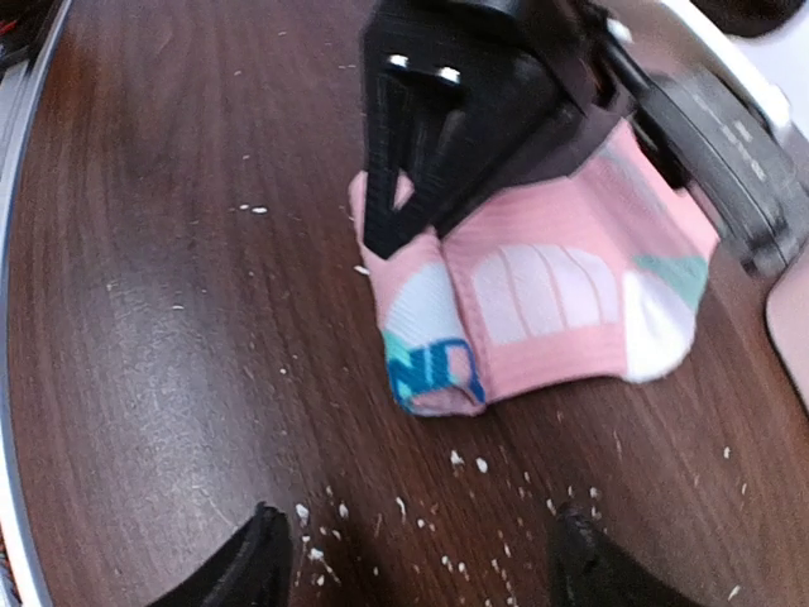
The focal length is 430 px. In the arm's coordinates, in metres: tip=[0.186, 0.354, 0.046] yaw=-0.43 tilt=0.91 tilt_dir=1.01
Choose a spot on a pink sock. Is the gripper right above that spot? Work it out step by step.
Pink sock: at (574, 277)
Spot straight below the gripper: (399, 525)
Offset right in the image ≈ 0.066 m
Offset up in the image ≈ 0.087 m
Image right, in the arm's axes = (cos(yaw), sin(yaw)) = (cos(-0.43), sin(-0.43)) = (0.909, -0.417)
Image up, in the arm's axes = (-sin(yaw), cos(yaw)) = (0.417, 0.909)
Move = offset right * image right + offset up * image up = 0.066 * (0.909, -0.417) + 0.087 * (0.417, 0.909) = (0.096, 0.052) m
New position = tip + move = (0.186, 0.354) + (0.096, 0.052) = (0.282, 0.406) m
Distance to move = sqrt(0.096^2 + 0.052^2) = 0.109 m
Lined up (within 0.02 m)? 0.109 >= 0.02, so no
